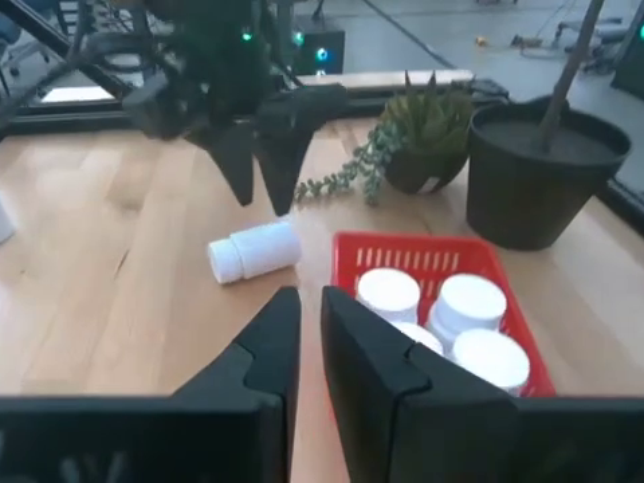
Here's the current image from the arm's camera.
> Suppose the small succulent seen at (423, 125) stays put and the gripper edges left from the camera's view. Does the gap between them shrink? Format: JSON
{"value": "no"}
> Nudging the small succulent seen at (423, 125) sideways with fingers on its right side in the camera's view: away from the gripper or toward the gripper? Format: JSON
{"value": "toward the gripper"}
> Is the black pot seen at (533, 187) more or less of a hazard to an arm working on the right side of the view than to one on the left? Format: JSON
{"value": "more"}
